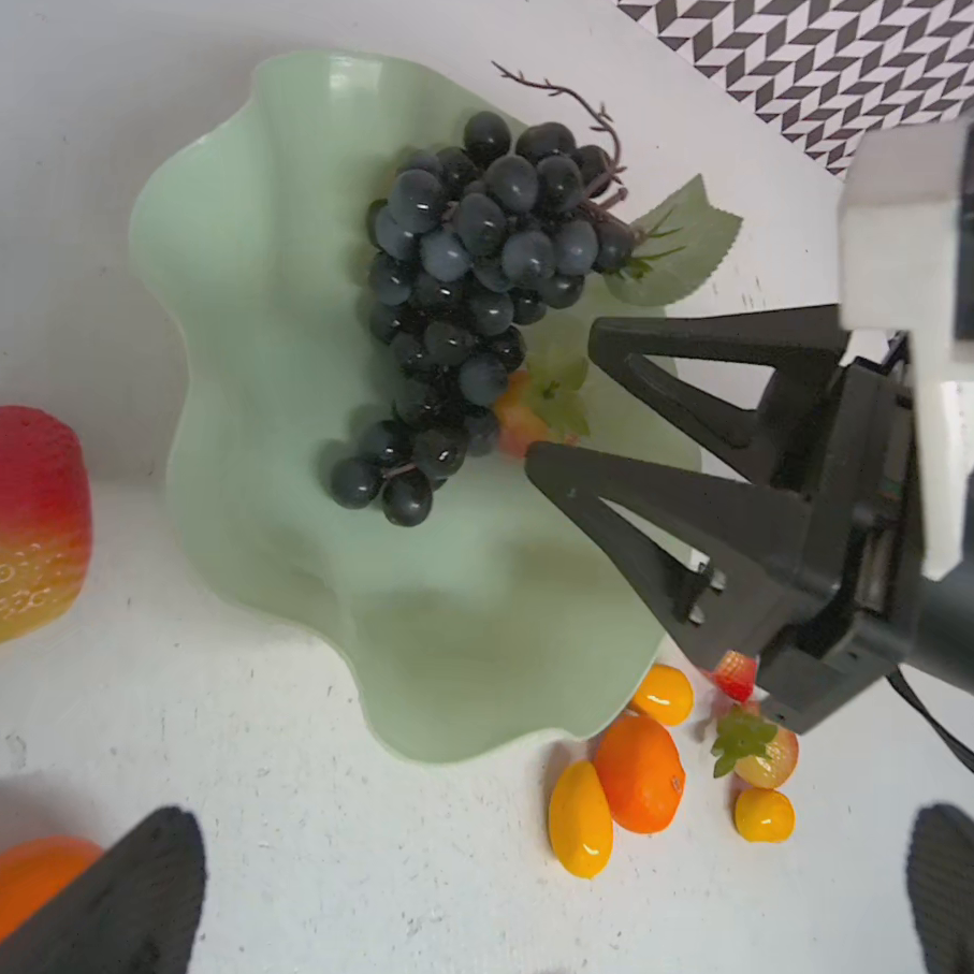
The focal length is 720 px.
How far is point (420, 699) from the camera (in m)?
0.21
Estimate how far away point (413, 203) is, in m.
0.24
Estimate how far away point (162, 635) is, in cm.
20.8
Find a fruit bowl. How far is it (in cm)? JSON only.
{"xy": [493, 634], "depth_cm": 26.1}
